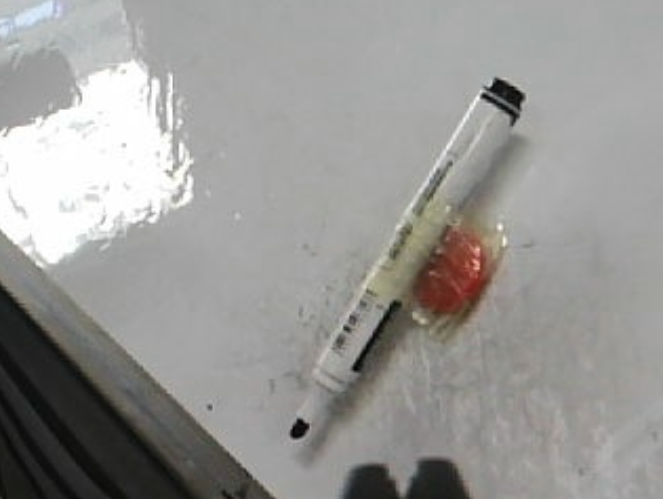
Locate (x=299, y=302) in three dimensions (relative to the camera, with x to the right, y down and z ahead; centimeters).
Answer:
(-1.2, 2.0, 39.7)

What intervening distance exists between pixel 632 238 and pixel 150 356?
0.729 feet

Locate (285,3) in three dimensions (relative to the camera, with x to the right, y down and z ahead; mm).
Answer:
(-21, -112, 472)

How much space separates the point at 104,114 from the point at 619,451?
35.2 cm

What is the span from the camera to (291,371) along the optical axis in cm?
38.6

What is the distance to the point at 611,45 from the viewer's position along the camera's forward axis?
33.8cm

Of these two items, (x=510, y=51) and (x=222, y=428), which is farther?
(x=222, y=428)

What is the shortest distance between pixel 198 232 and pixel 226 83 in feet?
0.246

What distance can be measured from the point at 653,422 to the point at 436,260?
3.57 inches

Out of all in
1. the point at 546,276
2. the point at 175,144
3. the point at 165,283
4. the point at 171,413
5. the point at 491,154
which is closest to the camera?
the point at 546,276

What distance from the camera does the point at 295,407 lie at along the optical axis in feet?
1.241

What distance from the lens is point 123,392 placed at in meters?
0.442

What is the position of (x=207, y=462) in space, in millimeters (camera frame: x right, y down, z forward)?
(-47, 80, 393)

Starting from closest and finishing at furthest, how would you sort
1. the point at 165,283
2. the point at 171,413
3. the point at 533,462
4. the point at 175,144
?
the point at 533,462
the point at 171,413
the point at 165,283
the point at 175,144

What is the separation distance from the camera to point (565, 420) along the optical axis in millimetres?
302

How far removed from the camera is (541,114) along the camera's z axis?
348 millimetres

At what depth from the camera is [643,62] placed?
32.7 cm

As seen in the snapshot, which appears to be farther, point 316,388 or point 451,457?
point 316,388

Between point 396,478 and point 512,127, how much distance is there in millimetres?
127

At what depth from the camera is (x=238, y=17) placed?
1.618 ft

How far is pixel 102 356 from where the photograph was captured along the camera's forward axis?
1.526 ft

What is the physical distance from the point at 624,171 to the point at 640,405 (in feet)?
0.248

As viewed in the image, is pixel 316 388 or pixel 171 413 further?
pixel 171 413
